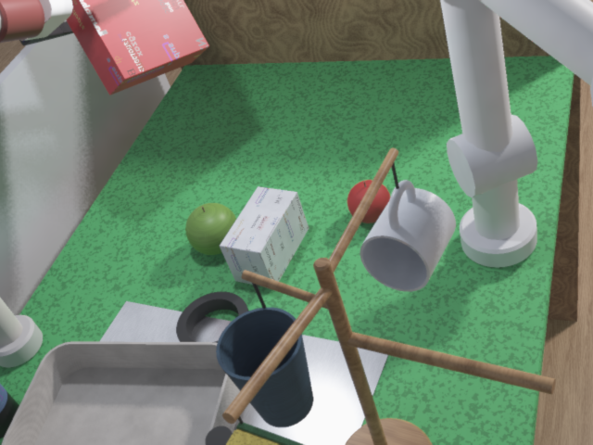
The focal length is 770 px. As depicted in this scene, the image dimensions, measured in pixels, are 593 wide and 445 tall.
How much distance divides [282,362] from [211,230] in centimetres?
40.2

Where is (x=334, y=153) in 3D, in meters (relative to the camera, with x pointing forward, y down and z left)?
(1.304, -0.116, -0.063)

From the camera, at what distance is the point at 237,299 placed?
1085 mm

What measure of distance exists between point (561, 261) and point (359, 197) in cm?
78.1

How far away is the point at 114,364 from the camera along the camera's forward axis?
3.525ft

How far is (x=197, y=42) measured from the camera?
1124mm

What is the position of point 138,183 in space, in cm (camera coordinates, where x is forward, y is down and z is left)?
(137.7, -6.9, 27.8)

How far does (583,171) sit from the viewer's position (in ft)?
7.185

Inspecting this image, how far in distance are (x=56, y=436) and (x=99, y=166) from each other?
61.4 cm

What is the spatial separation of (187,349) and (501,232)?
44.1 cm

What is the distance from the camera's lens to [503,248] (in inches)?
40.16

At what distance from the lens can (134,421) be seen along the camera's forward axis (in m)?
1.007

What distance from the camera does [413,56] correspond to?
1.439 metres

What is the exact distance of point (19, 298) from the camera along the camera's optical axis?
4.306 feet

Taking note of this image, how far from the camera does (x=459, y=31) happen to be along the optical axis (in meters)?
0.842

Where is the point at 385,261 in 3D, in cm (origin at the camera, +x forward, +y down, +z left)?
(83.8, 4.3, -9.7)

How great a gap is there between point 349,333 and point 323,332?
0.342 m

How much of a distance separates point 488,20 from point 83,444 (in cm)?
71.5
